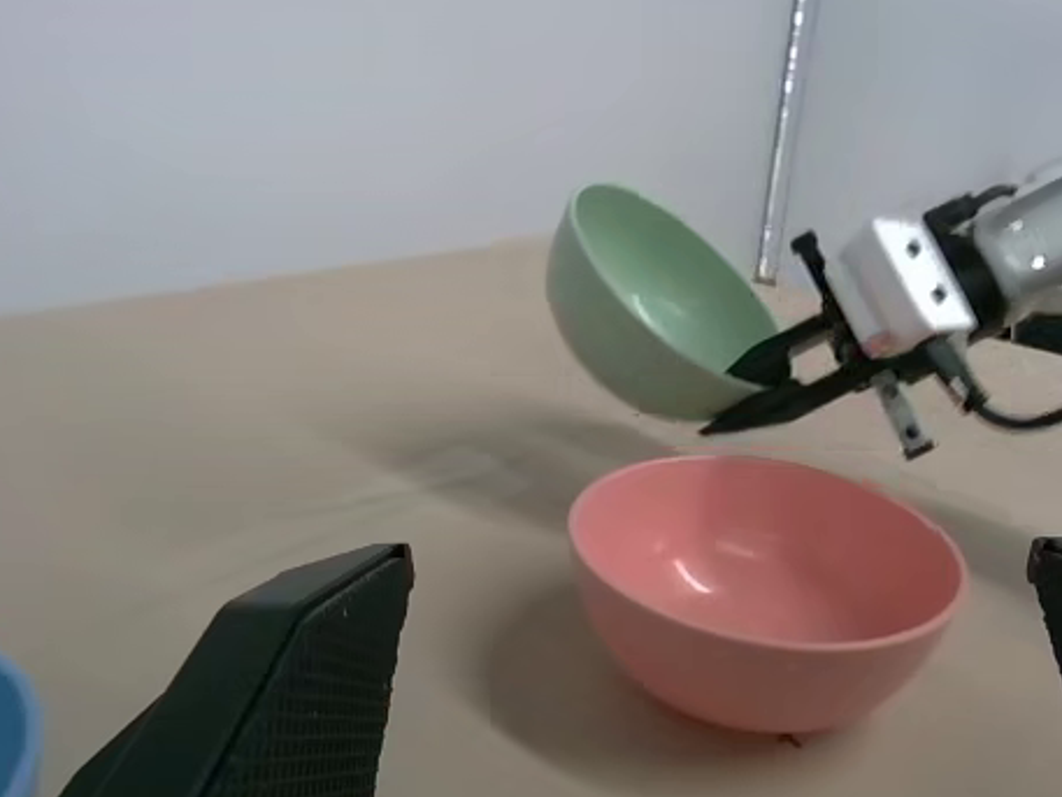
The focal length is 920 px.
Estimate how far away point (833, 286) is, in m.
0.38
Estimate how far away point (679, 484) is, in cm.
37.5
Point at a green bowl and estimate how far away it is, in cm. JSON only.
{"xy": [668, 279], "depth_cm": 48.3}
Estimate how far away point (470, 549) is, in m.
0.40
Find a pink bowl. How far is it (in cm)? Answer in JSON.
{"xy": [770, 593], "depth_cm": 36.5}
